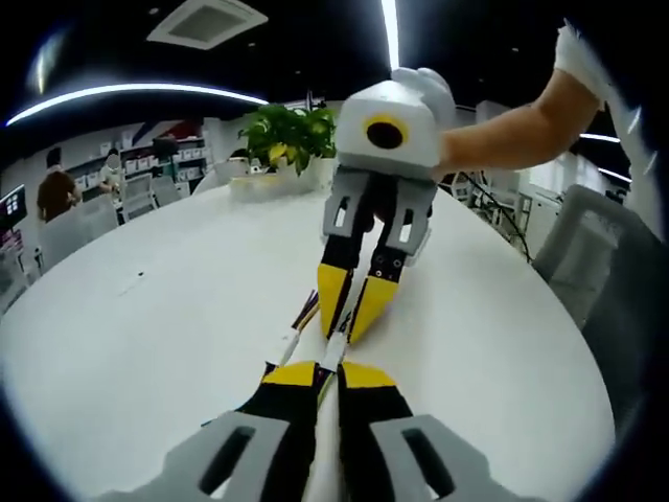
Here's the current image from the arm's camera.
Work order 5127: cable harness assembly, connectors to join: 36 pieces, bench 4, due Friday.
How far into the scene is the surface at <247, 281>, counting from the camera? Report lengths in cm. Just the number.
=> 23.2
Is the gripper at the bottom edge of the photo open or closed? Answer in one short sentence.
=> It is almost closed, with its yellow tips gripping a cable connector.
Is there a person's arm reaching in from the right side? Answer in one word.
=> Yes
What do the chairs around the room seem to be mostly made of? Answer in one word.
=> Plastic
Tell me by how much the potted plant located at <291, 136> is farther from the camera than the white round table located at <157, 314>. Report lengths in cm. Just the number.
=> 39.4
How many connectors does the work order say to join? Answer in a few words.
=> 36 pieces
